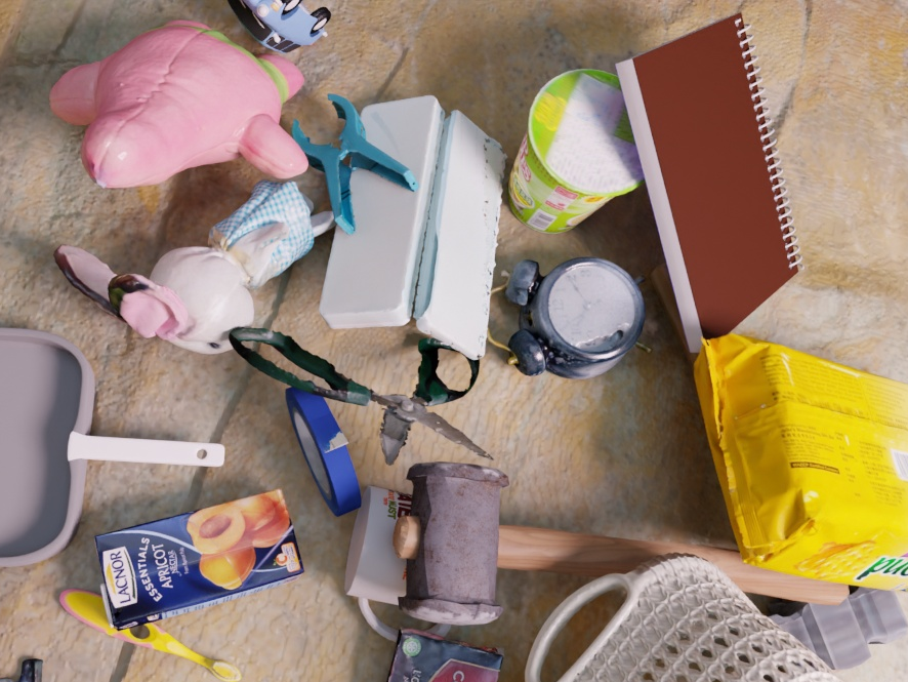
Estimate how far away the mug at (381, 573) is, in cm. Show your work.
Endpoints: (394, 490), (376, 632)
Real size ≈ 9.9 cm
Size in pixels = √((394 - 376)² + (632 - 490)²) = 143 px
Focal length ≈ 940 px
Distance = focal length · real size / size in pixels = 940 · 9.9 / 143 = 65.1 cm
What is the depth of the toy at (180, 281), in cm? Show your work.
Endpoints: (82, 292), (329, 213)
Real size ≈ 18.7 cm
Size in pixels = √((329 - 82)² + (292 - 213)²) = 259 px
Distance = focal length · real size / size in pixels = 940 · 18.7 / 259 = 67.9 cm
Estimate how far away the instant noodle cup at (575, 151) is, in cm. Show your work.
Endpoints: (571, 70), (571, 229)
Real size ≈ 12.0 cm
Size in pixels = 229 - 70 = 159 px
Distance = focal length · real size / size in pixels = 940 · 12.0 / 159 = 70.9 cm
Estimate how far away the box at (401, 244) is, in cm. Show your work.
Endpoints: (432, 95), (382, 328)
Real size ≈ 17.8 cm
Size in pixels = √((432 - 382)² + (328 - 95)²) = 238 px
Distance = focal length · real size / size in pixels = 940 · 17.8 / 238 = 70.3 cm
